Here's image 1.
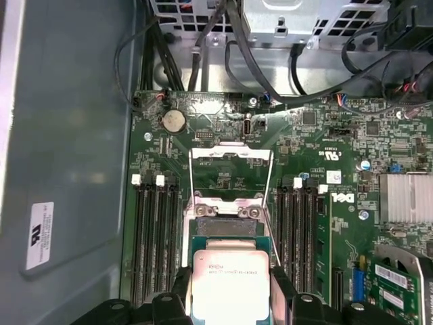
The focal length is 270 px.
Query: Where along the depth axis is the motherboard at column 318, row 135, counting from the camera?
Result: 24.3cm
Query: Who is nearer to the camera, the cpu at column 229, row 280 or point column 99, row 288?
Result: The cpu at column 229, row 280
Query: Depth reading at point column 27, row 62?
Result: 11.1cm
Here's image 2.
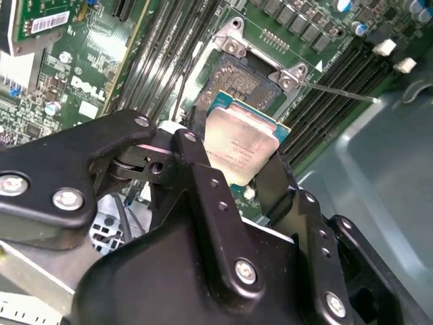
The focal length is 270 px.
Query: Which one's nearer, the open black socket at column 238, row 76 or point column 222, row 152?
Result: Point column 222, row 152
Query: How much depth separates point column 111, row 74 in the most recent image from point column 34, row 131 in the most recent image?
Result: 3.1cm
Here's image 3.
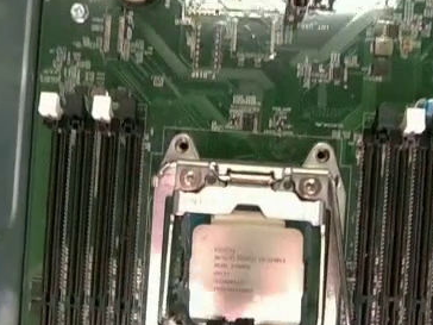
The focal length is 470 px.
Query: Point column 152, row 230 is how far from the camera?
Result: 19.0cm
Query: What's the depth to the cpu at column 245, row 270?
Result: 18.3cm
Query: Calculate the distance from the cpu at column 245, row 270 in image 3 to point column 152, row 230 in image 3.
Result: 4.0cm
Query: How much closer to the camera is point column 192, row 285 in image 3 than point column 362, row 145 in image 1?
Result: 5.8cm
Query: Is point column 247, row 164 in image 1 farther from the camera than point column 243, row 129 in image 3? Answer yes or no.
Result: Yes
